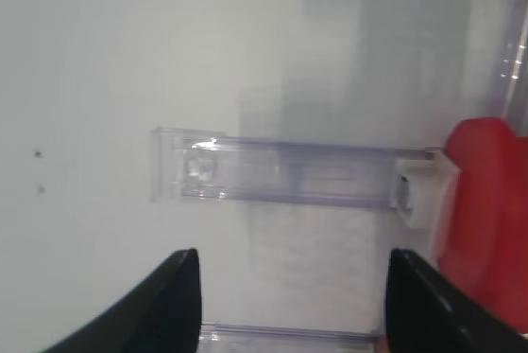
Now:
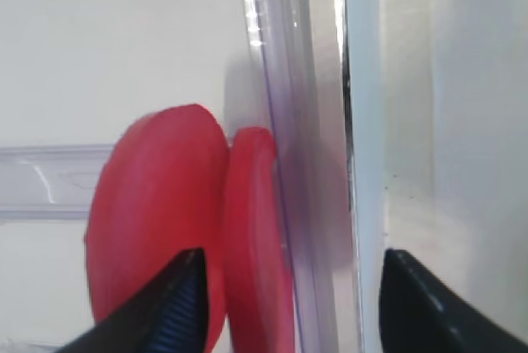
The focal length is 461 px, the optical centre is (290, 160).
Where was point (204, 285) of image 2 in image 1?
on the gripper
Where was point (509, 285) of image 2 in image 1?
out of view
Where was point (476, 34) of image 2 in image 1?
out of view
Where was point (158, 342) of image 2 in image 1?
on the gripper
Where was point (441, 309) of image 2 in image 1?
on the gripper
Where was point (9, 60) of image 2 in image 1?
[277, 67]
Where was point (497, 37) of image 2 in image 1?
out of view
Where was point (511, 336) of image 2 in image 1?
on the gripper
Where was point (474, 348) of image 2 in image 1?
on the gripper
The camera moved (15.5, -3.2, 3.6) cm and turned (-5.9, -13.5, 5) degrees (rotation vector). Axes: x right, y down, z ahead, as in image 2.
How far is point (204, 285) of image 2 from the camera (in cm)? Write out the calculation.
In image 1: it moves with the camera, so can't triangulate
Estimated depth ≈ 11.3 cm
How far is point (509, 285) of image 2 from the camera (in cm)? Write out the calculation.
In image 1: out of view, so can't triangulate
Estimated depth ≈ 17.5 cm
